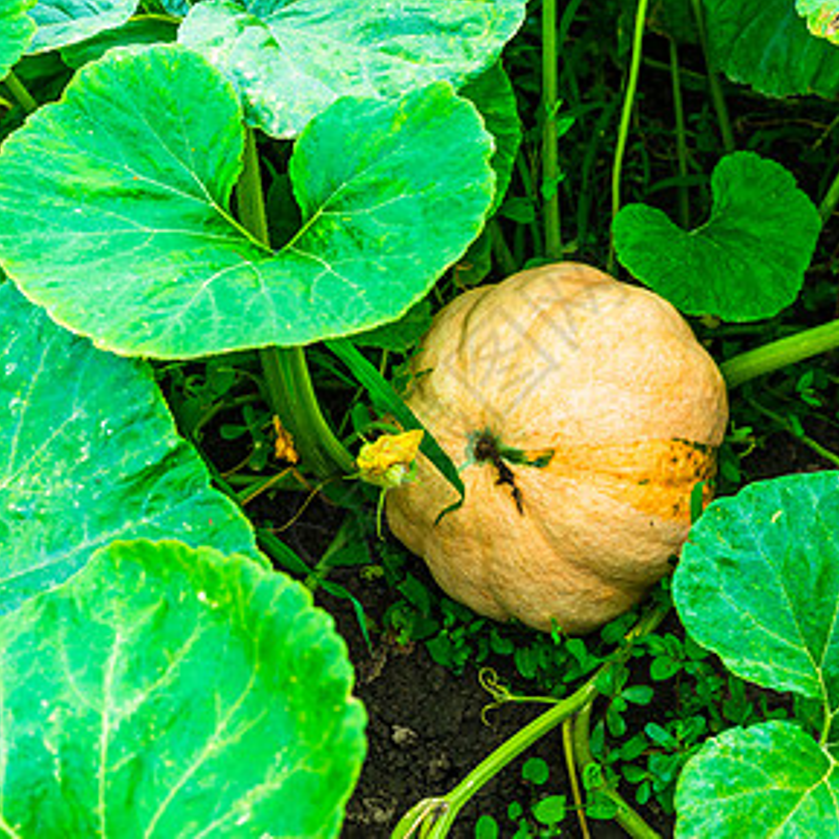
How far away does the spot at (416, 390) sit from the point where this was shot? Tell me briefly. Looking through the camera, the spot at (416, 390) is about 52.8in away.
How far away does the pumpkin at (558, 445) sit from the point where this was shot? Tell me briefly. Looking through the camera, the pumpkin at (558, 445) is about 50.3in away.
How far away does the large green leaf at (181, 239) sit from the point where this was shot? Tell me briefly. Looking through the camera, the large green leaf at (181, 239) is about 43.2in away.
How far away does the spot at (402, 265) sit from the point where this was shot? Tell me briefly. Looking through the camera, the spot at (402, 265) is about 42.0in away.
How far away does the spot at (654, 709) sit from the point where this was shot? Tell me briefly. Looking through the camera, the spot at (654, 709) is about 52.5in away.
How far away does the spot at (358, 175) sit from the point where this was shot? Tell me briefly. Looking through the camera, the spot at (358, 175) is about 43.9in away.
